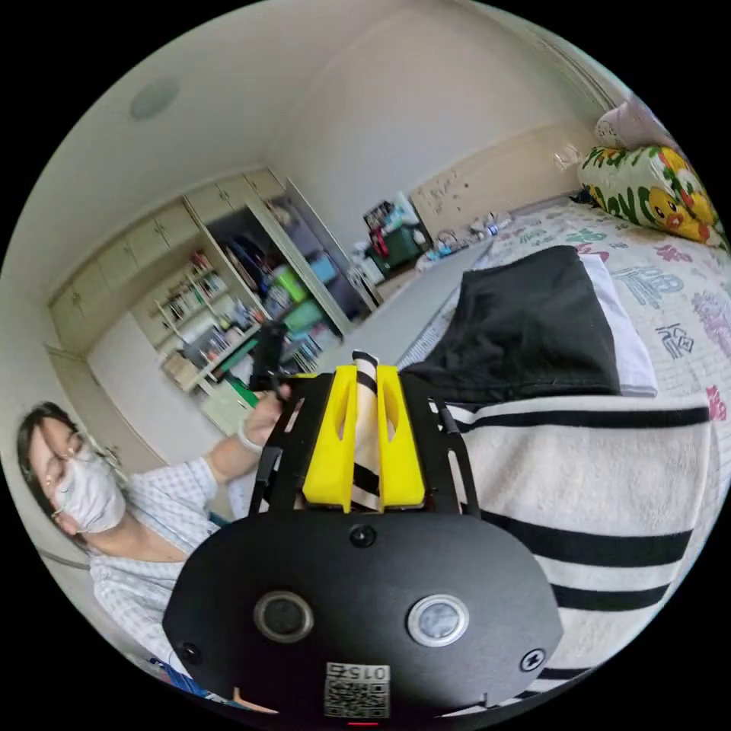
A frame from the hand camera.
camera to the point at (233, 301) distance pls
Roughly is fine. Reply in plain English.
It's 2.7 m away.
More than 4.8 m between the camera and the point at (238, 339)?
no
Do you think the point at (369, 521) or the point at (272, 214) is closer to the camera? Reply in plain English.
The point at (369, 521), it seems.
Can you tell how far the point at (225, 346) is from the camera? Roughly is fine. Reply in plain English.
Approximately 2.2 m.
